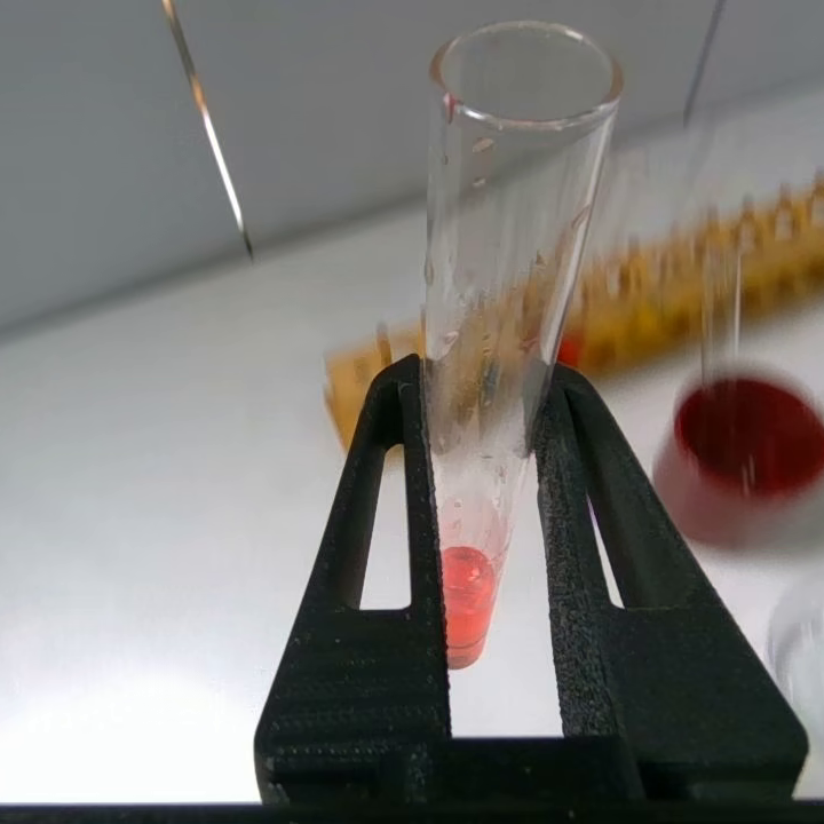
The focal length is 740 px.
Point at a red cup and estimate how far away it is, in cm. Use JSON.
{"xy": [744, 461], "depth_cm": 44.0}
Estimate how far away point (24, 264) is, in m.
0.537
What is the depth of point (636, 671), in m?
0.074
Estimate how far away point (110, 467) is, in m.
0.504
